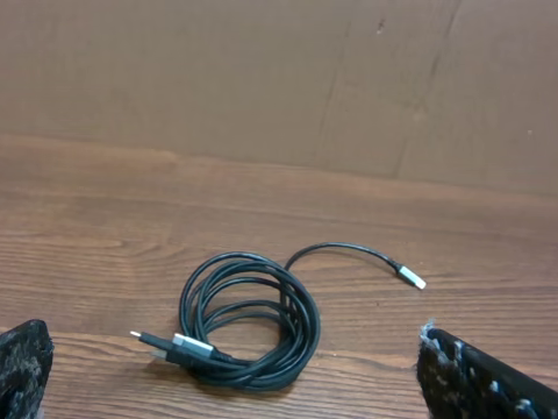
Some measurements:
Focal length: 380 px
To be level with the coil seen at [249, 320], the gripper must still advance 18 cm.
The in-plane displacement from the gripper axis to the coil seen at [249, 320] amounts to 1 cm right and 15 cm down.
